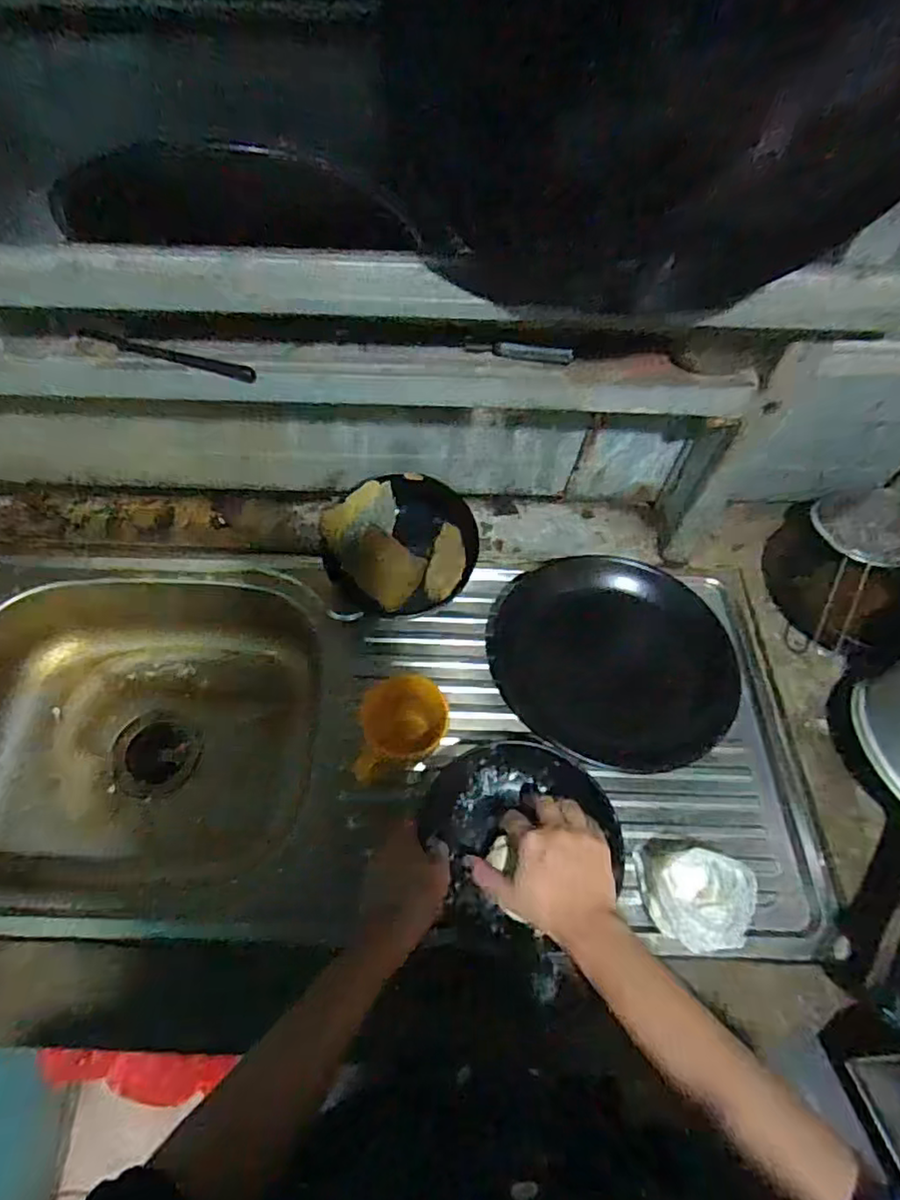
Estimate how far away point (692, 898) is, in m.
0.540
